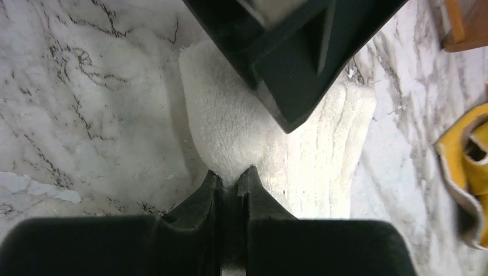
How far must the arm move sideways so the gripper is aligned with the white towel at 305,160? Right by 5.0cm
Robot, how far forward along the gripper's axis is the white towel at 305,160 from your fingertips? 2.1cm
